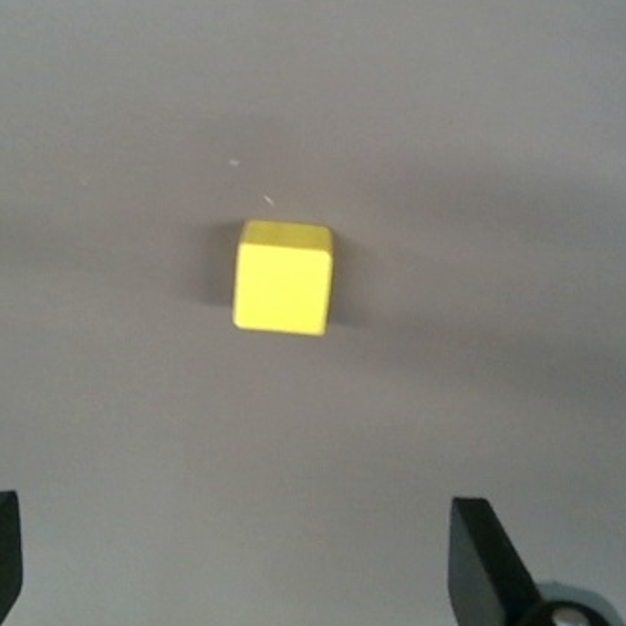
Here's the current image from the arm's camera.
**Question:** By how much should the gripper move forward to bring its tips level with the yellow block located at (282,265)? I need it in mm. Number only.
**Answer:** 235

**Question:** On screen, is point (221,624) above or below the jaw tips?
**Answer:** below

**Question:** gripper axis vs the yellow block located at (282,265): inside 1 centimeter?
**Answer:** no

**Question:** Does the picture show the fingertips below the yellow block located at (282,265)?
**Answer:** yes

